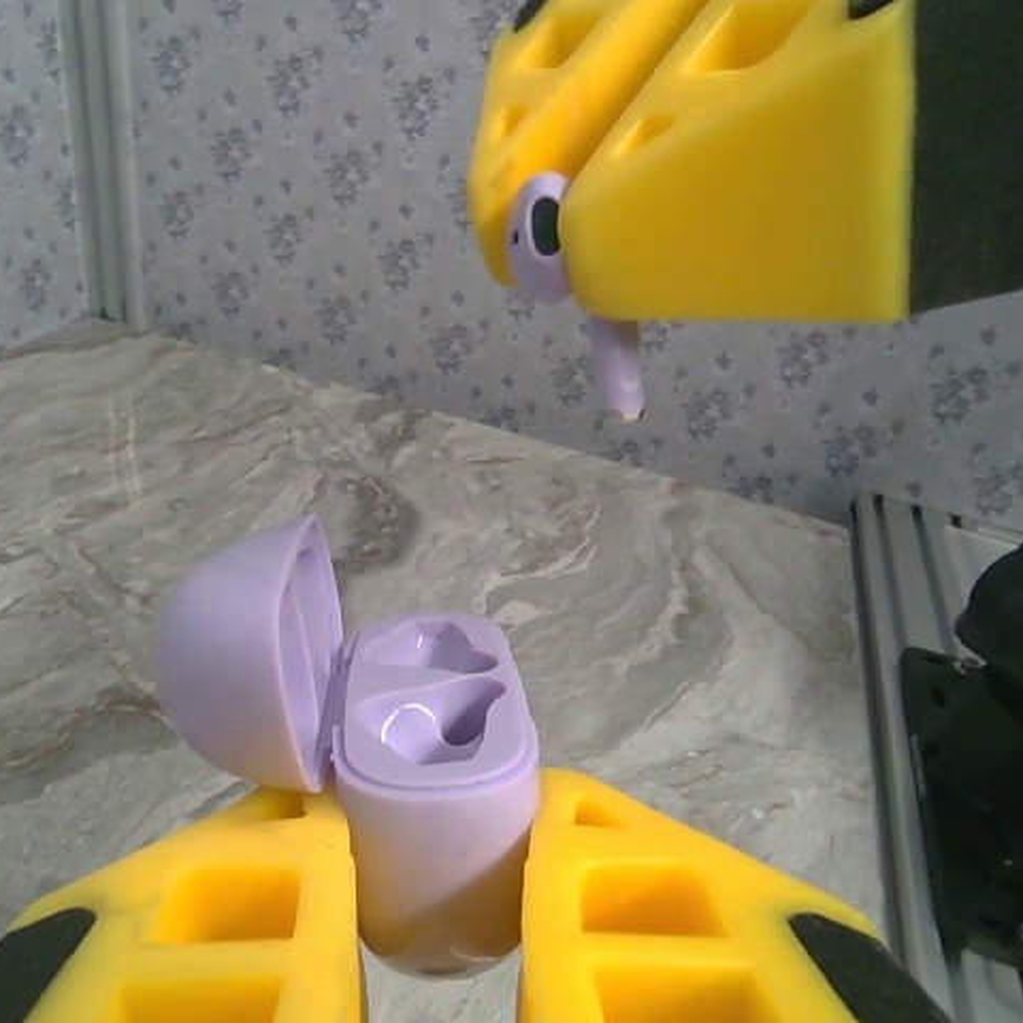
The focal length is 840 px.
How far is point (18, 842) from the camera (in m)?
0.339
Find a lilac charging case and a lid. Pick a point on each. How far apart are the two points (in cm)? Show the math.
Lilac charging case: pixel (408, 712), depth ≈ 7.8 cm
Lid: pixel (252, 629), depth ≈ 7.1 cm
Difference across the image ≈ 1.6 cm
Depth difference = 7.8 − 7.1 = 0.7 cm
Straight-line distance = √(difference across the image² + depth difference²) = √(1.6² + 0.7²) = 1.7 cm
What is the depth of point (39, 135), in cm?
72.5
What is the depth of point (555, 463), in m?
0.664
